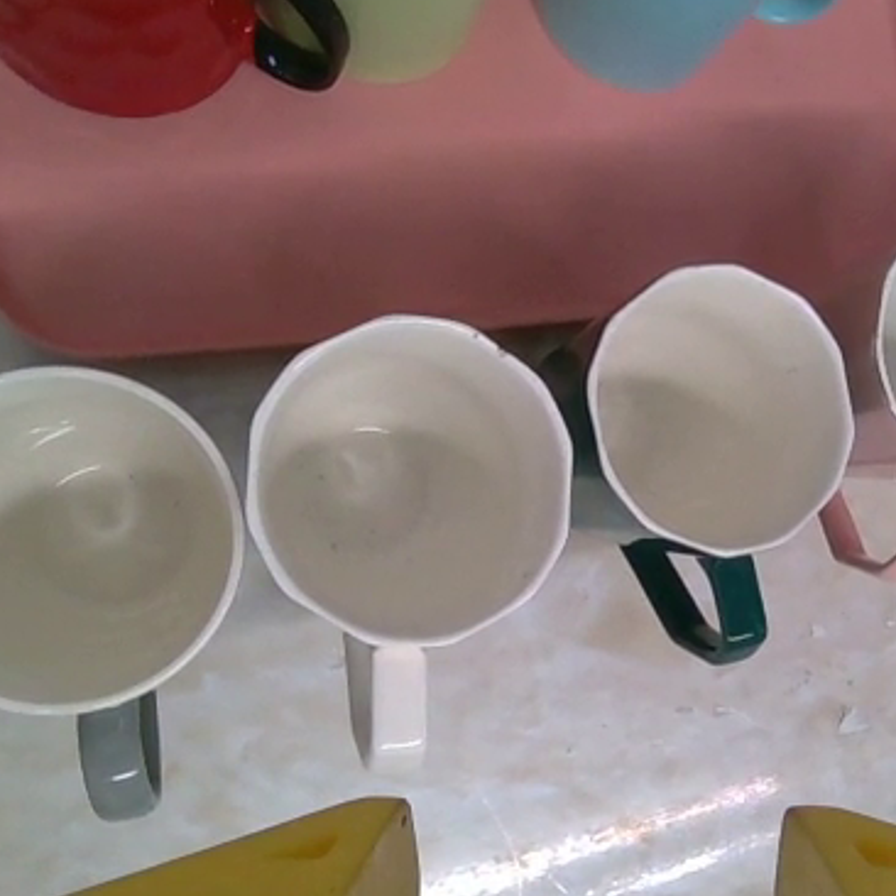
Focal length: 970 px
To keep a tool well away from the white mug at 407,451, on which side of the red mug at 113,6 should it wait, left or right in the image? left
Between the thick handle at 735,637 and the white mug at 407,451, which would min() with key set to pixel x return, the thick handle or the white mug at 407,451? the white mug
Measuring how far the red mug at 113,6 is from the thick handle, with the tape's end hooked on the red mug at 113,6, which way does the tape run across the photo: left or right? right
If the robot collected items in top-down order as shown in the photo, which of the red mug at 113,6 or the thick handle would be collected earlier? the red mug
